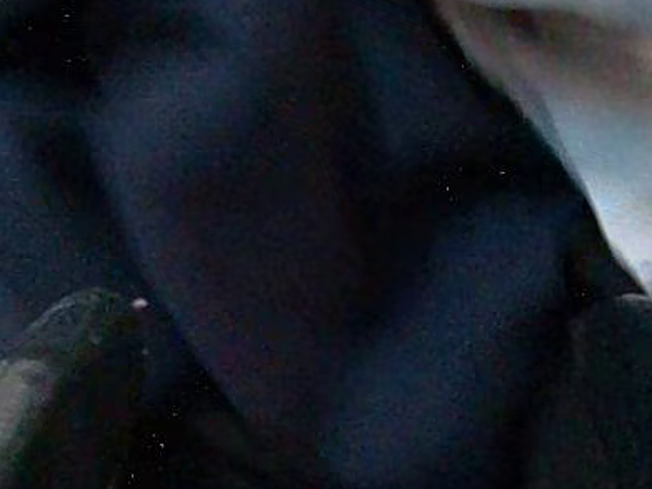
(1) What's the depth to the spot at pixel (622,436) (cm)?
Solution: ~8.5 centimetres.
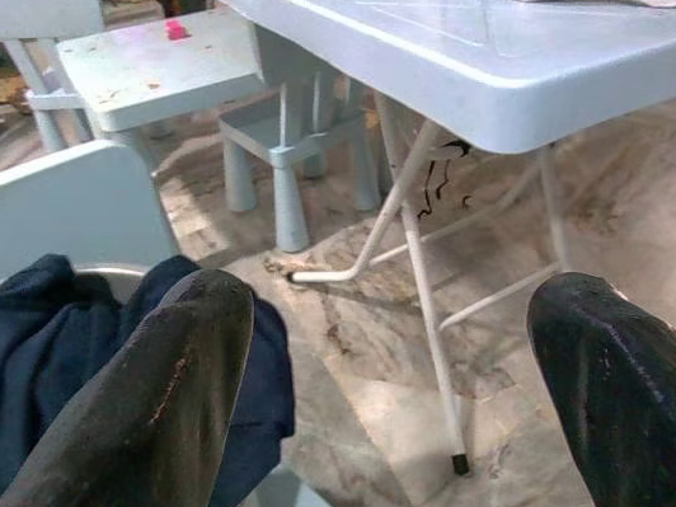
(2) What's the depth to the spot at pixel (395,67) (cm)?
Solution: ~37.2 centimetres.
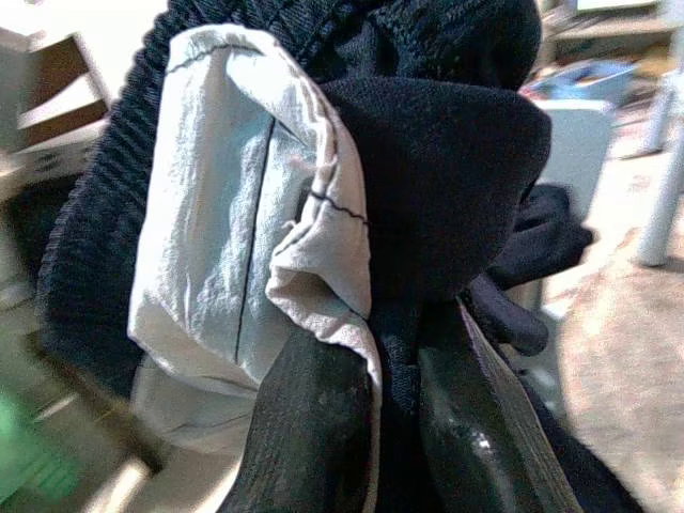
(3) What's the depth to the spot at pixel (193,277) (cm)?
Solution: ~7.9 centimetres.
